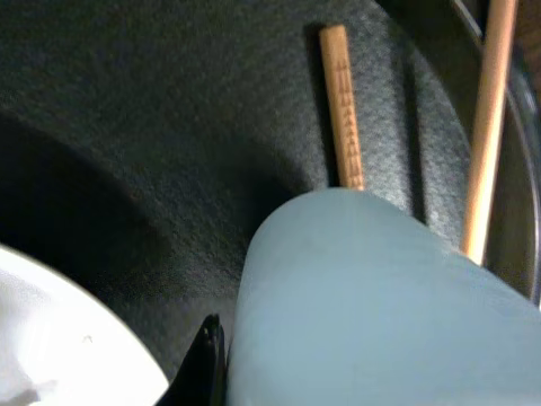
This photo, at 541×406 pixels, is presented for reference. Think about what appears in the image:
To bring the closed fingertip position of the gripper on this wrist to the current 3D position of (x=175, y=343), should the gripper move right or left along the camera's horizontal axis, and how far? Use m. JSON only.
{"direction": "left", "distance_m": 0.026}

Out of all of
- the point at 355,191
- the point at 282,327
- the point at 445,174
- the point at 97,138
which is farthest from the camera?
the point at 445,174

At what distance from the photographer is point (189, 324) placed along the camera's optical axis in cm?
13.7

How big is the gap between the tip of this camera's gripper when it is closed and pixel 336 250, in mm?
34

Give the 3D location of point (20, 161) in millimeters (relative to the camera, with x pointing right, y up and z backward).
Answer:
(-75, 12, -102)

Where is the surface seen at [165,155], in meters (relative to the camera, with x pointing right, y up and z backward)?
(-0.035, 0.016, -0.119)

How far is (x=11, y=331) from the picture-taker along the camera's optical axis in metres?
0.109

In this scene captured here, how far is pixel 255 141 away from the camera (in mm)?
130

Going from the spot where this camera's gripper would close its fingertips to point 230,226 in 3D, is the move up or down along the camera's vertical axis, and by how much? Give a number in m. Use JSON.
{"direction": "up", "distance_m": 0.025}

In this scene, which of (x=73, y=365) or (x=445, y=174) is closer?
(x=73, y=365)

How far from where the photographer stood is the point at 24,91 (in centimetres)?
9.9

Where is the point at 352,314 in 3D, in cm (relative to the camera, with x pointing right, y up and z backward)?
(1.6, -2.2, -7.3)

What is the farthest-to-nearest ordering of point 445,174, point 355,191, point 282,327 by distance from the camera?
point 445,174 → point 355,191 → point 282,327

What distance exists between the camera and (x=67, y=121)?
105mm

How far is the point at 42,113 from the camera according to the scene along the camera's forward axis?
0.334 feet

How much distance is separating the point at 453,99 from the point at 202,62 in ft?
0.329

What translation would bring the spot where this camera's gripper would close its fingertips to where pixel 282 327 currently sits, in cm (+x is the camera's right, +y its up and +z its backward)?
(1.2, 0.9, 2.1)

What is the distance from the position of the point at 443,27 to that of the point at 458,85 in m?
0.024

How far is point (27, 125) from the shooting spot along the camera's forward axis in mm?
101

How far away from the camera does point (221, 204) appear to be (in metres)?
0.131

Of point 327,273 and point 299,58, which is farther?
point 299,58

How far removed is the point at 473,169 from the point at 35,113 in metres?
0.157

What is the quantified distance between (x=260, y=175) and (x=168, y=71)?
47 millimetres

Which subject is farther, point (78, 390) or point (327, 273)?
point (78, 390)

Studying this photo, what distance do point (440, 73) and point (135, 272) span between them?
135 millimetres

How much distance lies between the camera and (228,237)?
13.5cm
